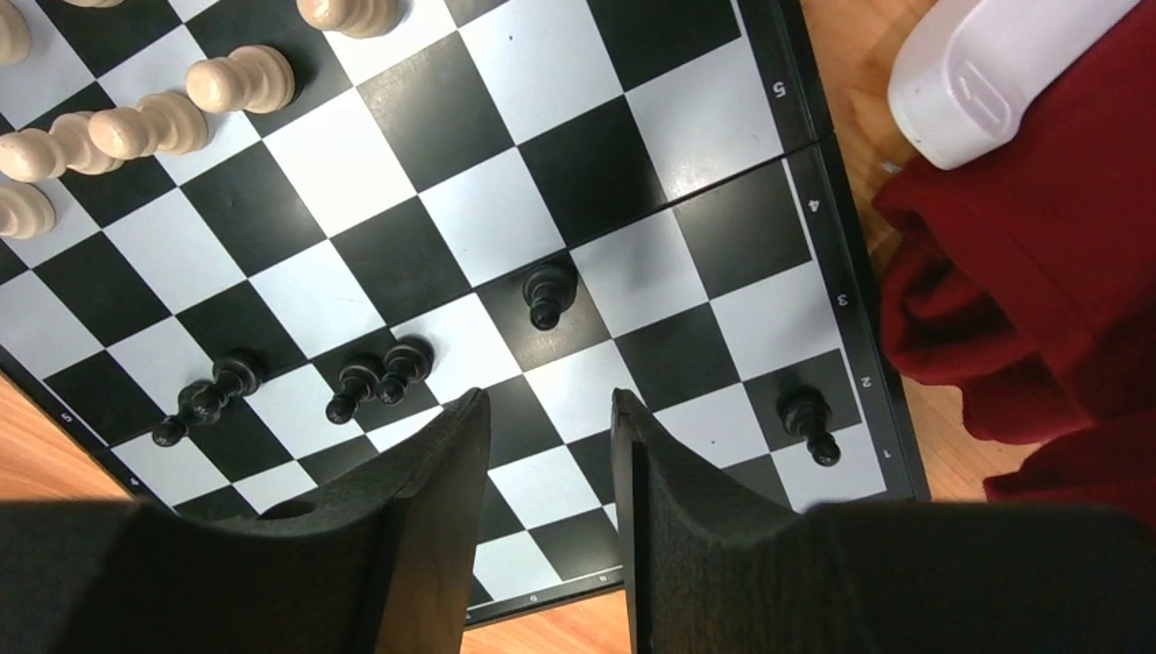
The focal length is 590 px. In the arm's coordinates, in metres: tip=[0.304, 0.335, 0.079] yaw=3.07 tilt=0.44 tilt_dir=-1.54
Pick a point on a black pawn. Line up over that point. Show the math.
Black pawn: pixel (551, 282)
Spot straight below the gripper: (560, 334)
Error right in the picture ≈ -0.002 m
Error up in the picture ≈ 0.020 m
Picture right, in the arm's axes = (cos(yaw), sin(yaw)) = (cos(3.07), sin(3.07)) = (-0.997, 0.072)
Picture up, in the arm's axes = (-sin(yaw), cos(yaw)) = (-0.072, -0.997)
Move = error right · picture right + error up · picture up = -0.002 · (-0.997, 0.072) + 0.020 · (-0.072, -0.997) = (0.001, -0.020) m
Goal = tip + move = (0.304, 0.335) + (0.001, -0.020) = (0.305, 0.315) m
Distance to move = √(0.001² + (-0.020)²) = 0.02002 m
Lined up before the move (within 0.02 m)? 0.02002 ≥ 0.02, so no
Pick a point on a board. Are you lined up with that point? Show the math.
Board: pixel (596, 135)
Spot straight below the gripper: (560, 334)
Error right in the picture ≈ 0.010 m
Error up in the picture ≈ 0.060 m
Picture right, in the arm's axes = (cos(yaw), sin(yaw)) = (cos(3.07), sin(3.07)) = (-0.997, 0.072)
Picture up, in the arm's axes = (-sin(yaw), cos(yaw)) = (-0.072, -0.997)
Move = error right · picture right + error up · picture up = 0.010 · (-0.997, 0.072) + 0.060 · (-0.072, -0.997) = (-0.014, -0.059) m
Goal = tip + move = (0.304, 0.335) + (-0.014, -0.059) = (0.290, 0.276) m
Distance to move = √((-0.014)² + (-0.059)²) = 0.061 m
Lined up (within 0.02 m)? 0.061 ≥ 0.02, so no
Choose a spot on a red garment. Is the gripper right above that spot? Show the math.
Red garment: pixel (1017, 312)
Spot straight below the gripper: (560, 334)
Error right in the picture ≈ 0.106 m
Error up in the picture ≈ 0.028 m
Picture right, in the arm's axes = (cos(yaw), sin(yaw)) = (cos(3.07), sin(3.07)) = (-0.997, 0.072)
Picture up, in the arm's axes = (-sin(yaw), cos(yaw)) = (-0.072, -0.997)
Move = error right · picture right + error up · picture up = 0.106 · (-0.997, 0.072) + 0.028 · (-0.072, -0.997) = (-0.108, -0.020) m
Goal = tip + move = (0.304, 0.335) + (-0.108, -0.020) = (0.196, 0.315) m
Distance to move = √((-0.108)² + (-0.020)²) = 0.110 m
Lined up (within 0.02 m)? 0.110 ≥ 0.02, so no
